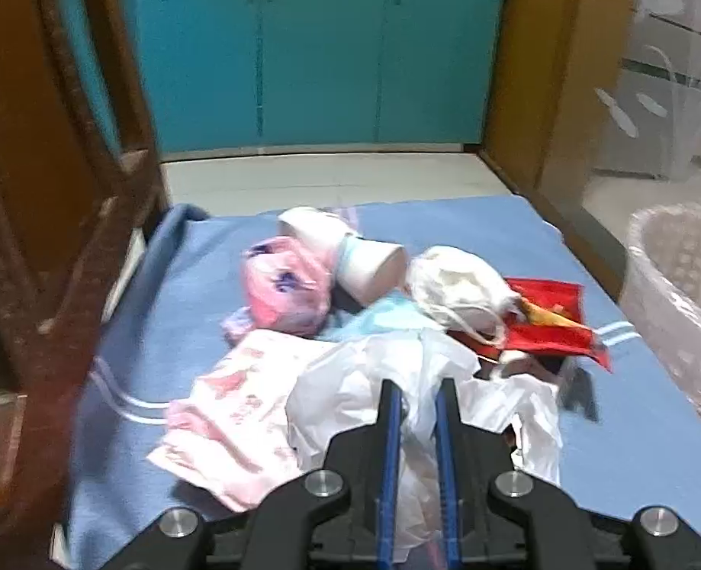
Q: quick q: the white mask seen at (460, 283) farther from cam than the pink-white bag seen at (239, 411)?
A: yes
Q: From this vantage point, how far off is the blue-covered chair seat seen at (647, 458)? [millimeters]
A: 241 mm
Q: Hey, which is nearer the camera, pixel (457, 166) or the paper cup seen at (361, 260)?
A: the paper cup seen at (361, 260)
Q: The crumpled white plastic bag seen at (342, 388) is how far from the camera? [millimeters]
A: 122 mm
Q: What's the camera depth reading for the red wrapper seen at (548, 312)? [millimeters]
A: 265 mm
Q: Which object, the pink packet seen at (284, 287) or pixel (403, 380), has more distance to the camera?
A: the pink packet seen at (284, 287)
